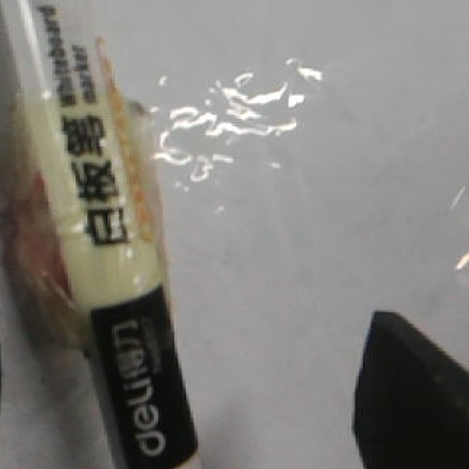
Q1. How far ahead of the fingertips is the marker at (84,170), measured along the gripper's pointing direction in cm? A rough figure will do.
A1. 1

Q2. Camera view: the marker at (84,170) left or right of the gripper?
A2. left

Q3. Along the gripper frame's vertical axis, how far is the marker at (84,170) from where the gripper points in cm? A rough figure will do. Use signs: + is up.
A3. 3

